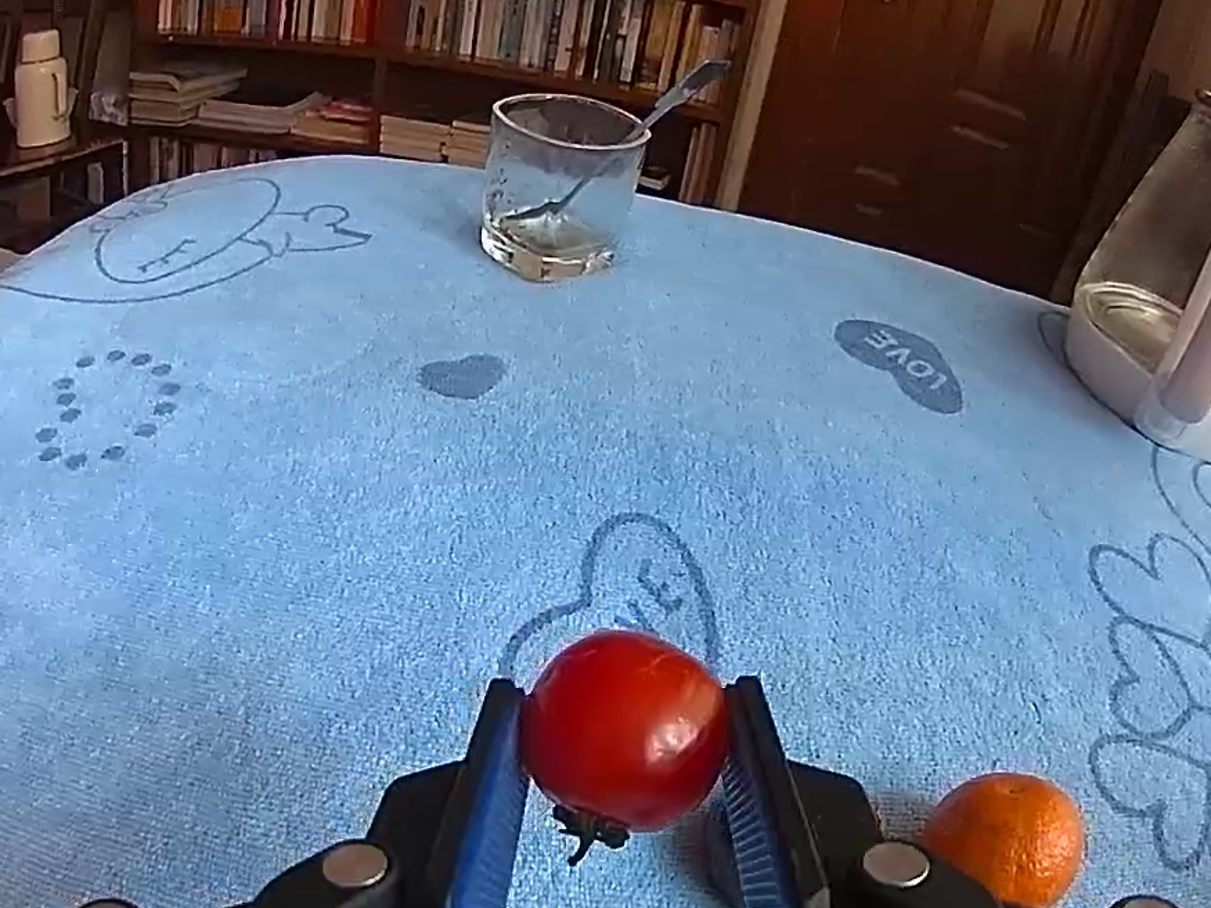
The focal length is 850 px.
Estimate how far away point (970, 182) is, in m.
1.82
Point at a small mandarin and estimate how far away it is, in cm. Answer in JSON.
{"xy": [1008, 836], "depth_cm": 16.4}
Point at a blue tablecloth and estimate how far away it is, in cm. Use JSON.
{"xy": [219, 543], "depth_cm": 22.1}
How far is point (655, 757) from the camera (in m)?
0.10
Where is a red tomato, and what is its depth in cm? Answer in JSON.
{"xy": [623, 730], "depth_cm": 10.3}
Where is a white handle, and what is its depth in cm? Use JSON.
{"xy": [1208, 287], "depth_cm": 32.9}
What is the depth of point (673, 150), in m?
1.82
